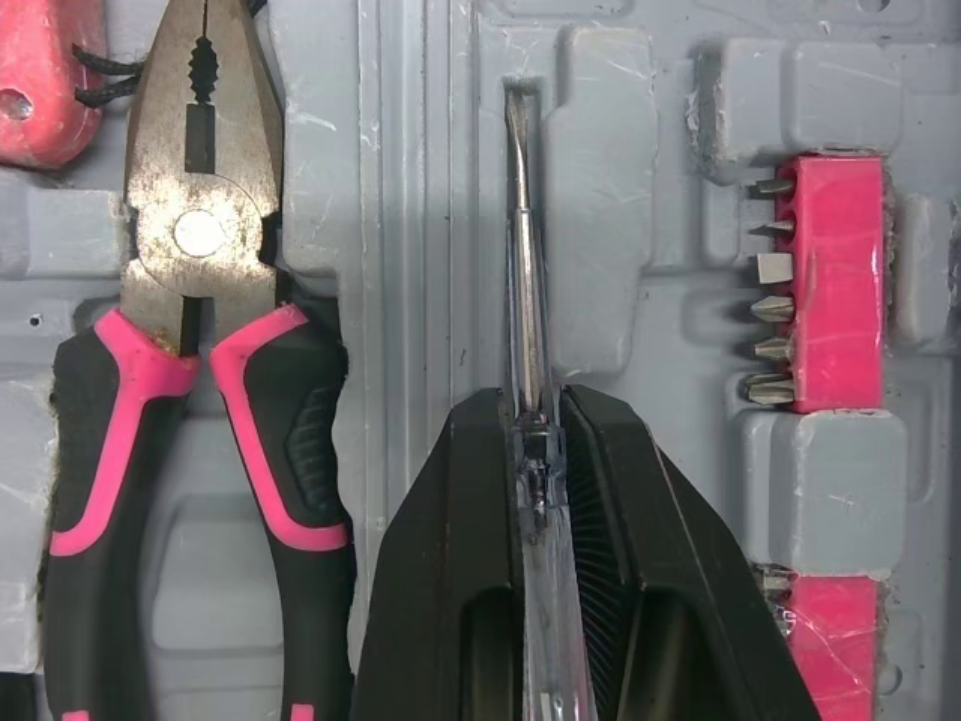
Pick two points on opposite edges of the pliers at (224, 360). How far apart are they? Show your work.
Real span ≈ 5.0 cm
Edge pixels: (56, 360), (346, 360)
Span in pixels = 346 - 56 = 290 px
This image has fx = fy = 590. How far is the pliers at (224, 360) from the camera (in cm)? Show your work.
Depth = focal length * real span / span in pixels = 590 * 5.0 / 290 = 10.2 cm
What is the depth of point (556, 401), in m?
0.11
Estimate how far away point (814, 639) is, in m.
0.11
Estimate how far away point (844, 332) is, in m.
0.11
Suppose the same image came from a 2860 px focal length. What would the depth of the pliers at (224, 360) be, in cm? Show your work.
Depth = focal length * real span / span in pixels = 2860 * 5.0 / 290 = 49.3 cm
